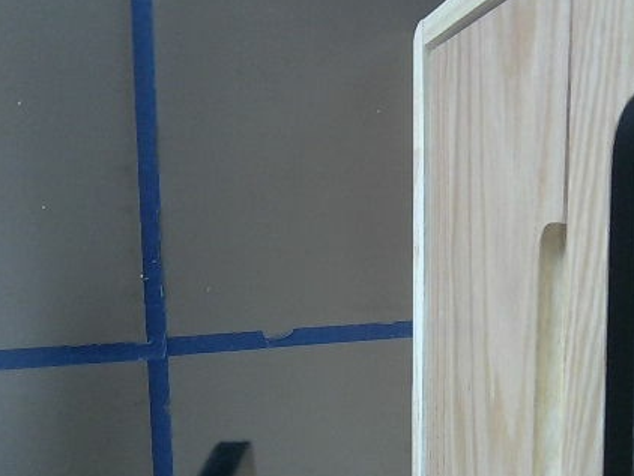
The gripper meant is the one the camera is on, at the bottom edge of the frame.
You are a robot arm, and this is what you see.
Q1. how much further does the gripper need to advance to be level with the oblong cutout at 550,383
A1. Counting only the direction the gripper points, the oblong cutout at 550,383 is ahead of the jaw tips by 0.106 m.

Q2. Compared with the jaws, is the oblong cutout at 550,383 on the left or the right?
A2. To line up with the oblong cutout at 550,383, the gripper must shift right.

